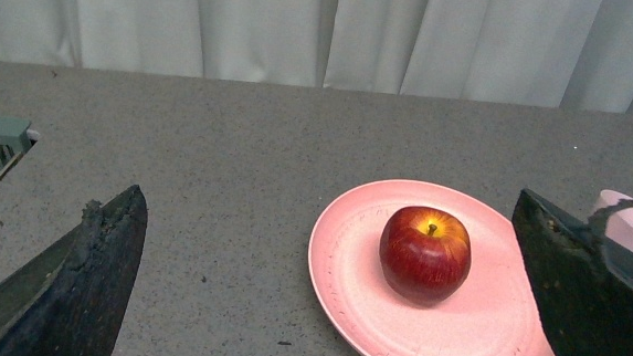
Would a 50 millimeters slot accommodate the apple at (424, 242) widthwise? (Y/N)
N.

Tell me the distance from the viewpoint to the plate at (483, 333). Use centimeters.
About 37.2 centimeters.

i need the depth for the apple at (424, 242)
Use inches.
About 14.3 inches.

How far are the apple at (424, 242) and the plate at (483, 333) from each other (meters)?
About 0.097 meters.

